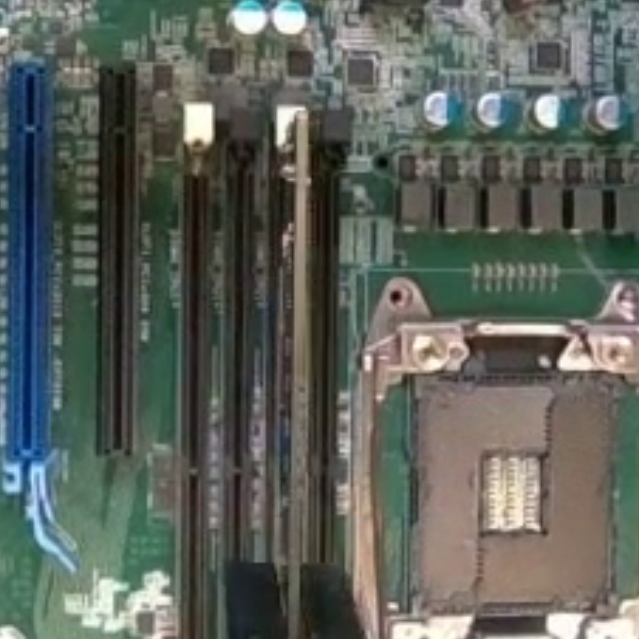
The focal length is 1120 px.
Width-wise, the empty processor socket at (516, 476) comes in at 0.048 m.
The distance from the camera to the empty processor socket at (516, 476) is 0.269 m.
